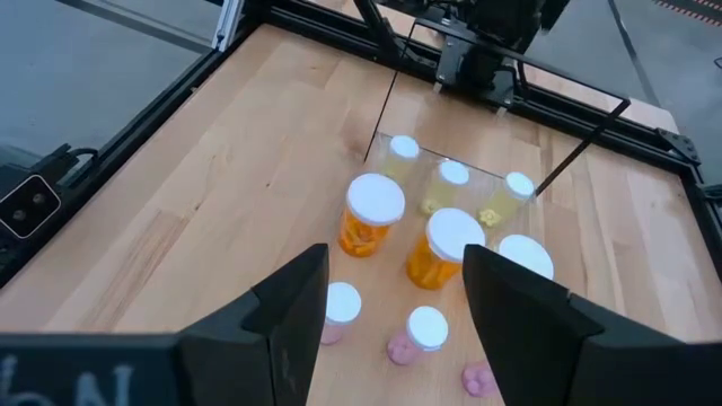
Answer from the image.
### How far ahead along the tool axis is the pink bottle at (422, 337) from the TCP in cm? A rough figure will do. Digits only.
9

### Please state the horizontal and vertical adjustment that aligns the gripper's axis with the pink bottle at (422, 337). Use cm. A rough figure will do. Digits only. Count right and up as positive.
[3, -10]

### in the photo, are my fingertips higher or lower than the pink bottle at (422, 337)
higher

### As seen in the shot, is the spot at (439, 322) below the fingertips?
yes

